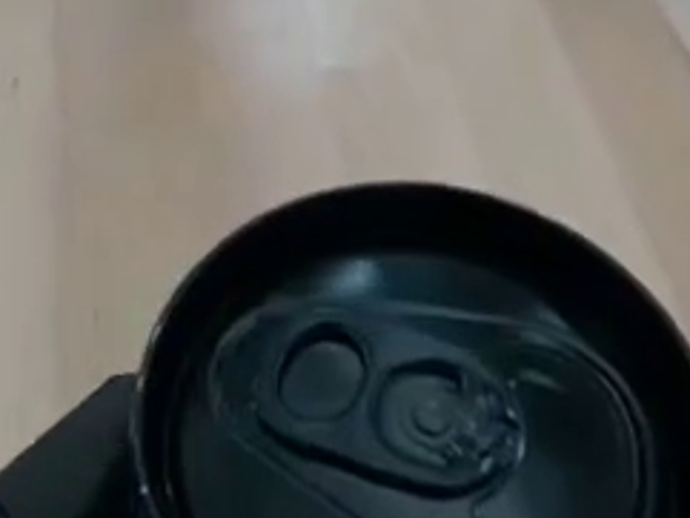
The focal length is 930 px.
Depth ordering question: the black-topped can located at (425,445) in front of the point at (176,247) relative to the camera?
Yes

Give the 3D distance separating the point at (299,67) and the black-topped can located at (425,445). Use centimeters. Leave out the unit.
26.0

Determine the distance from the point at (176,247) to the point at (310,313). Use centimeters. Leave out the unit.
19.0

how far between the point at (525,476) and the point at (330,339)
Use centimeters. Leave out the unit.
2.4

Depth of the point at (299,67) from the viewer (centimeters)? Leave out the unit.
33.4

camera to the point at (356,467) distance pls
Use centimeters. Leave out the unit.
8.8

